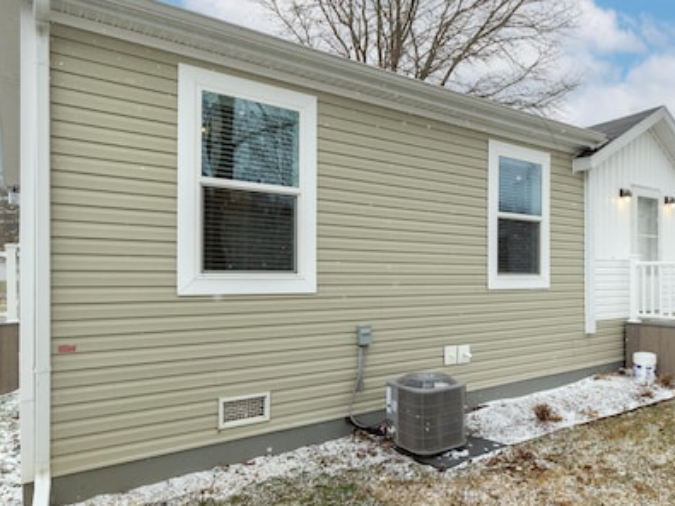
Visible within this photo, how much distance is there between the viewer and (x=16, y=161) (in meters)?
7.45

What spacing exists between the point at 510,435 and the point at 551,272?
233 centimetres

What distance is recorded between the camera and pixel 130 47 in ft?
11.9

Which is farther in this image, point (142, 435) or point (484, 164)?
point (484, 164)

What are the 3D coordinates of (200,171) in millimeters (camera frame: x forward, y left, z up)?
(3815, 980, 591)

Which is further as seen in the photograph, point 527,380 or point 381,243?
point 527,380

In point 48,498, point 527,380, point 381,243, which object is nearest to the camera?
point 48,498

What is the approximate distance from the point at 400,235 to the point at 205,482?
264cm

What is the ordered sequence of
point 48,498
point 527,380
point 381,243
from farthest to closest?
point 527,380 → point 381,243 → point 48,498

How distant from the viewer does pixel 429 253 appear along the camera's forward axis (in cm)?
496

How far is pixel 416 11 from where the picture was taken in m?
11.8

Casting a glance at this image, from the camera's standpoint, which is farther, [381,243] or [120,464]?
[381,243]

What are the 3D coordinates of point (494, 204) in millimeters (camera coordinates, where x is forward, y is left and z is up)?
(5450, -1774, 542)

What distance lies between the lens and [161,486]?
3548 mm

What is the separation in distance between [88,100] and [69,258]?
104cm

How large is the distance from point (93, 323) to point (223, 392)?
1023 mm

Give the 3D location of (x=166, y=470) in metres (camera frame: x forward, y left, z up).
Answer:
(3.63, 1.18, -1.54)

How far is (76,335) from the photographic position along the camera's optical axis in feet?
11.1

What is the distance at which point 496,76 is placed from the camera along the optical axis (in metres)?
12.3

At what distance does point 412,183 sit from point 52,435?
11.4 ft

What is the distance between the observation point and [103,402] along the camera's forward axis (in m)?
3.45

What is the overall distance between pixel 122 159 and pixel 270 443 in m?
2.38

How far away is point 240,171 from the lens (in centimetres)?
397
